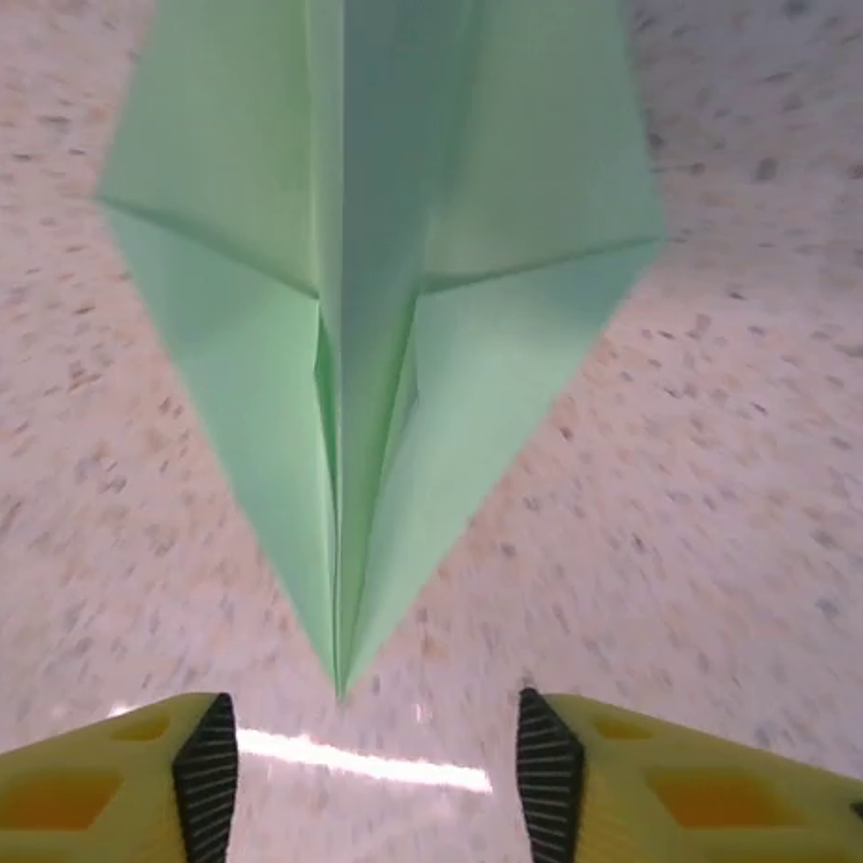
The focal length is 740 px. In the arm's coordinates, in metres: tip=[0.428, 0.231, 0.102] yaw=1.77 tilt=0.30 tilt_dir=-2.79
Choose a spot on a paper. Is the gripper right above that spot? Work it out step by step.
Paper: at (384, 214)
Going straight down, the gripper lands at: (394, 546)
Offset right in the picture: about -0.001 m
Offset up in the picture: about 0.074 m
Picture right, in the arm's axes = (cos(yaw), sin(yaw)) = (cos(1.77), sin(1.77)) = (-0.198, 0.980)
Picture up, in the arm's axes = (-sin(yaw), cos(yaw)) = (-0.980, -0.198)
Move = offset right * picture right + offset up * picture up = -0.001 * (-0.198, 0.980) + 0.074 * (-0.980, -0.198) = (-0.072, -0.016) m
New position = tip + move = (0.428, 0.231) + (-0.072, -0.016) = (0.356, 0.215) m
Length of the move = sqrt((-0.072)^2 + (-0.016)^2) = 0.074 m
Lined up (within 0.02 m)? 0.074 >= 0.02, so no
